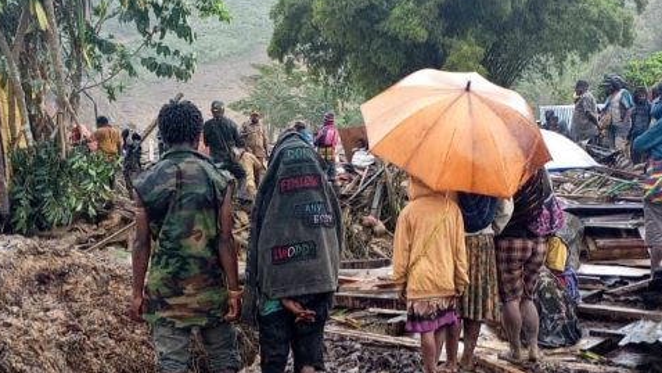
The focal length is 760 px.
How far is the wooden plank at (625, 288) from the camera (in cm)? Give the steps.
Edge pixels: (602, 294), (654, 279)
True size: about 44.6 cm
Apparent size = sqrt((654 - 602)^2 + (294 - 279)^2) = 54 px
Depth = focal length * true size / apparent size = 760 * 44.6 / 54 = 627.7 cm
